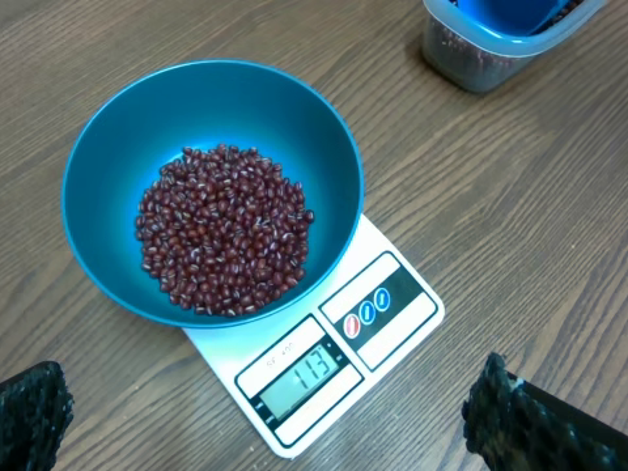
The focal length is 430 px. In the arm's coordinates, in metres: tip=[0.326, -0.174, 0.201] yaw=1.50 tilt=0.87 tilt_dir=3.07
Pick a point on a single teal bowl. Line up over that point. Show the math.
Single teal bowl: pixel (106, 157)
Going straight down, the gripper lands at: (273, 410)
Gap right in the image: about -0.104 m
Gap up in the image: about 0.142 m
Image right, in the arm's axes = (cos(yaw), sin(yaw)) = (cos(1.50), sin(1.50)) = (0.071, 0.997)
Image up, in the arm's axes = (-sin(yaw), cos(yaw)) = (-0.997, 0.071)
Move = gap right * image right + gap up * image up = -0.104 * (0.071, 0.997) + 0.142 * (-0.997, 0.071) = (-0.149, -0.094) m
New position = tip + move = (0.326, -0.174) + (-0.149, -0.094) = (0.177, -0.268) m
Distance to move = sqrt((-0.149)^2 + (-0.094)^2) = 0.176 m
Lined up to begin with (within 0.02 m)? 0.176 >= 0.02, so no
